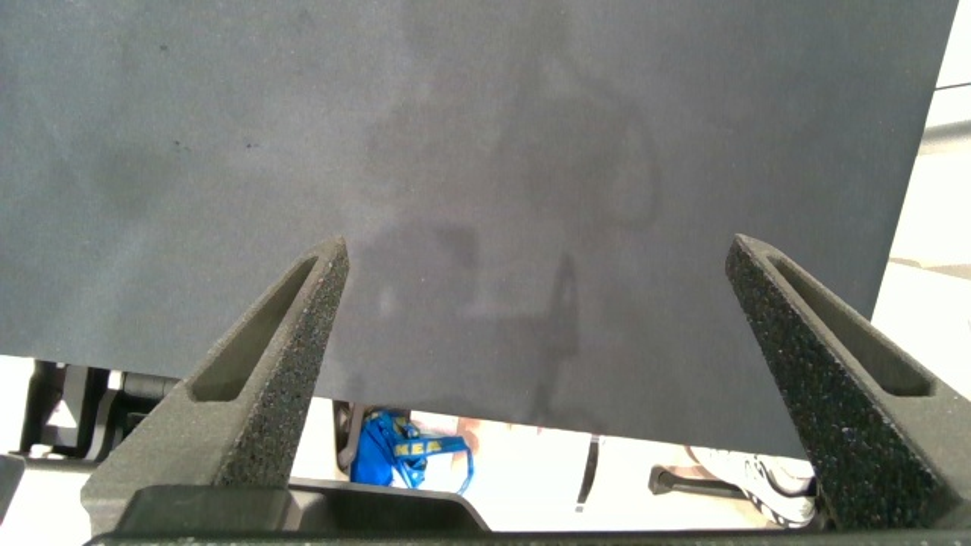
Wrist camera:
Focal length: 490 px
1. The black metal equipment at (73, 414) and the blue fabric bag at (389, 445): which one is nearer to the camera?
the black metal equipment
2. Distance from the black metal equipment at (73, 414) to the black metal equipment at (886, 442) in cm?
99.1 centimeters
